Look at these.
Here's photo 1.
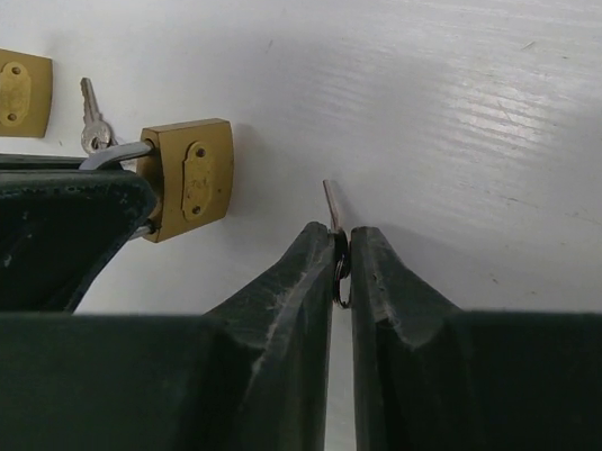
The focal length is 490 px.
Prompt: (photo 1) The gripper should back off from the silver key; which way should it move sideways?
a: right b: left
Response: a

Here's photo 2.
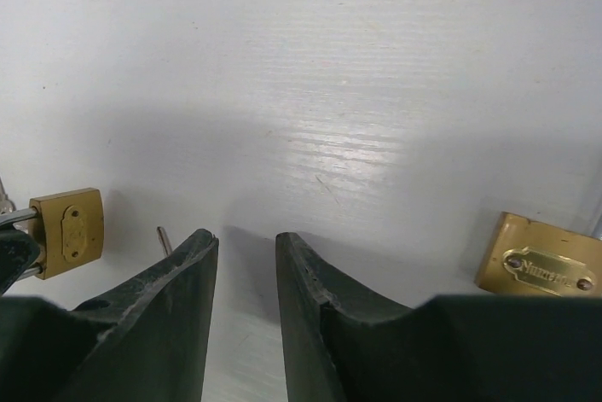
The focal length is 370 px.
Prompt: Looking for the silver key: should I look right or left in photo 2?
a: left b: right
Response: a

